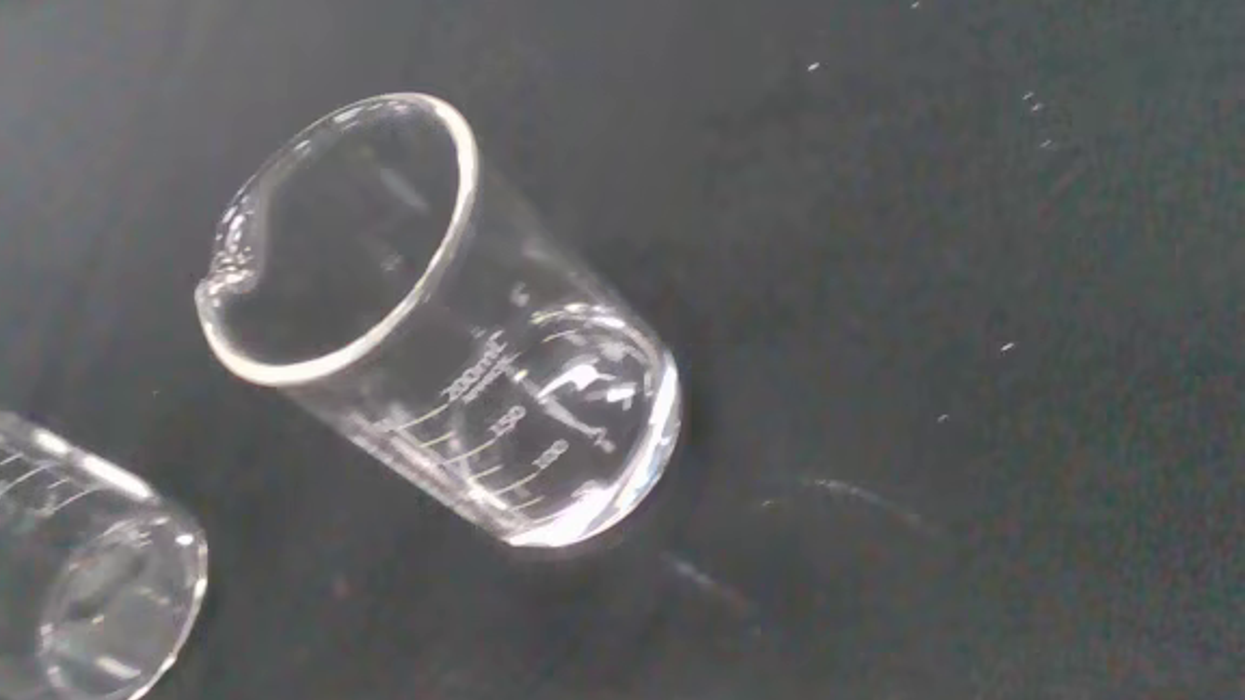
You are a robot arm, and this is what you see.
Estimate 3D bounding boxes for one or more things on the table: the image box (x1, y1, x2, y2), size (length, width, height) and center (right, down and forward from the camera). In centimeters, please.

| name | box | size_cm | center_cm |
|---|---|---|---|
| clear glass beaker | [197, 95, 681, 549] | [6.6, 6.4, 9.9] | [-3.6, -0.3, 29.9] |

